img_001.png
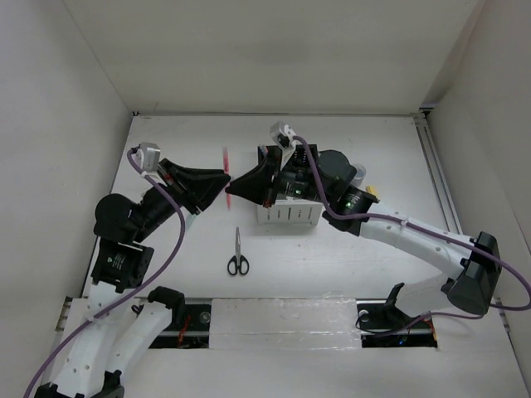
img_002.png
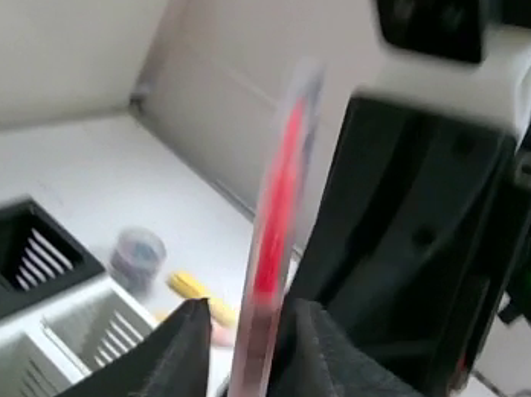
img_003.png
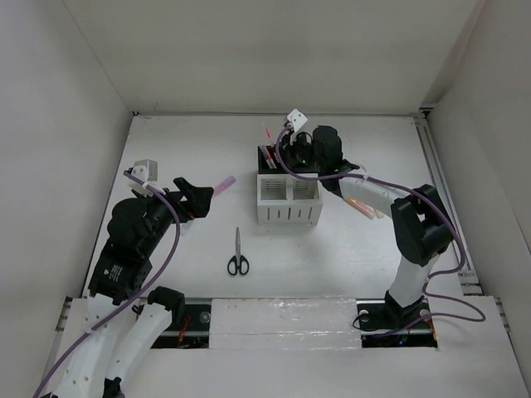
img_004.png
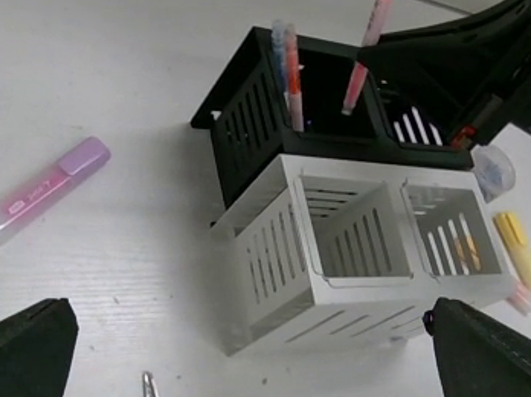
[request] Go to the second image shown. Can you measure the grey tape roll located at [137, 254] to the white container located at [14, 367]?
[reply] About 26.0 cm.
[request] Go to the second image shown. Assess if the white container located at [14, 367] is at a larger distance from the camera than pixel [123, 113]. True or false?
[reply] False
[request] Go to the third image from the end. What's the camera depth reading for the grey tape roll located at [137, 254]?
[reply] Somewhere near 70.1 cm.
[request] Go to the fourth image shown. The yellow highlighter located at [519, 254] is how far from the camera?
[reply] About 66.8 cm from the camera.
